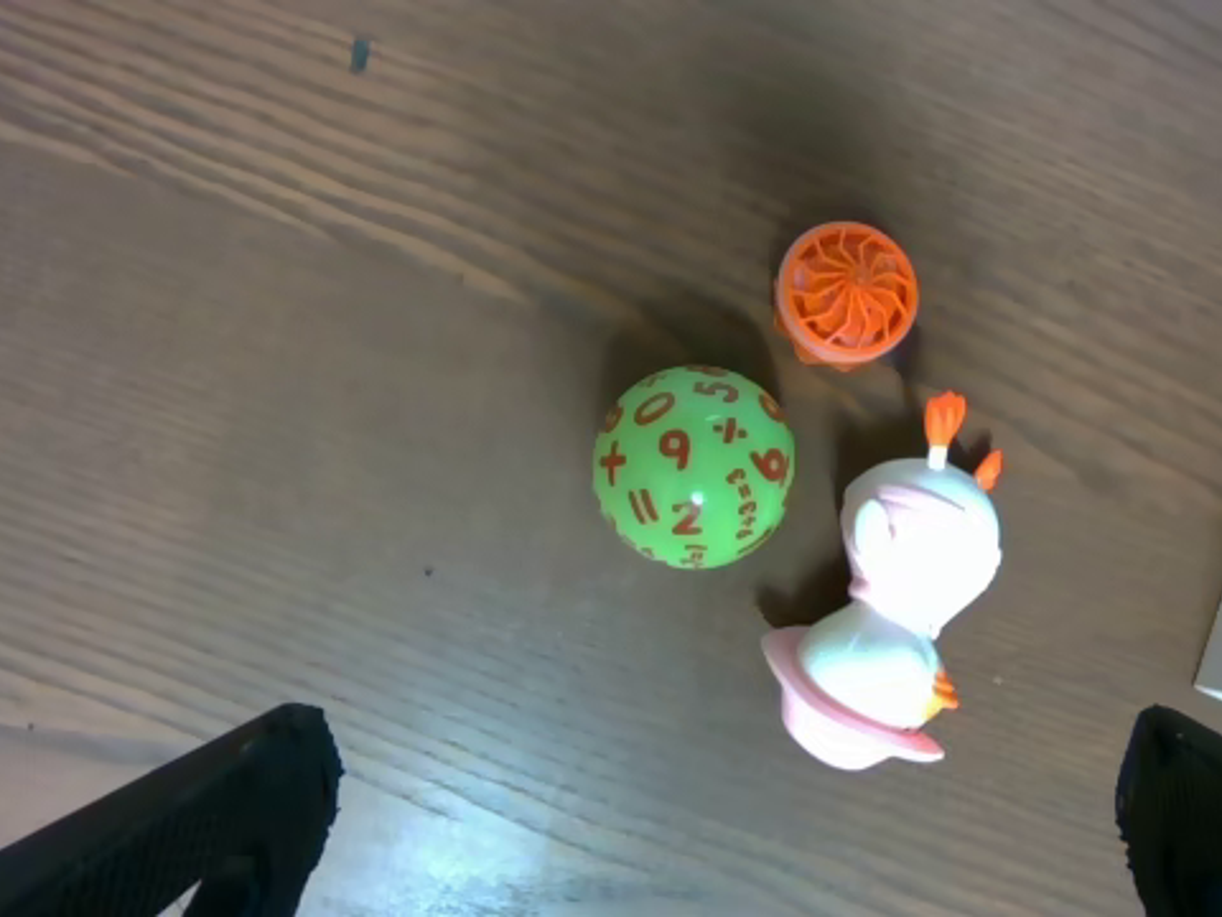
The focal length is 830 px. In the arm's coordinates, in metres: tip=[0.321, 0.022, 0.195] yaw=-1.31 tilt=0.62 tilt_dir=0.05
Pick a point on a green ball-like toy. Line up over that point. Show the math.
Green ball-like toy: at (693, 444)
Going straight down, the gripper lands at: (626, 637)
Error right in the image: about 0.015 m
Error up in the image: about 0.059 m
Image right, in the arm's axes = (cos(yaw), sin(yaw)) = (cos(-1.31), sin(-1.31)) = (0.258, -0.966)
Image up, in the arm's axes = (-sin(yaw), cos(yaw)) = (0.966, 0.258)
Move = error right * image right + error up * image up = 0.015 * (0.258, -0.966) + 0.059 * (0.966, 0.258) = (0.061, 0.001) m
Target = tip + move = (0.321, 0.022) + (0.061, 0.001) = (0.382, 0.023) m
Distance to move = sqrt(0.061^2 + 0.001^2) = 0.061 m
Lined up before moving (within 0.02 m)? 0.061 >= 0.02, so no
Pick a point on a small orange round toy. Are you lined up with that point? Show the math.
Small orange round toy: at (846, 281)
Going straight down, the gripper lands at: (626, 637)
Error right in the image: about 0.074 m
Error up in the image: about 0.126 m
Image right, in the arm's axes = (cos(yaw), sin(yaw)) = (cos(-1.31), sin(-1.31)) = (0.258, -0.966)
Image up, in the arm's axes = (-sin(yaw), cos(yaw)) = (0.966, 0.258)
Move = error right * image right + error up * image up = 0.074 * (0.258, -0.966) + 0.126 * (0.966, 0.258) = (0.141, -0.039) m
Target = tip + move = (0.321, 0.022) + (0.141, -0.039) = (0.462, -0.017) m
Distance to move = sqrt(0.141^2 + (-0.039)^2) = 0.146 m
Lined up (within 0.02 m)? 0.146 >= 0.02, so no
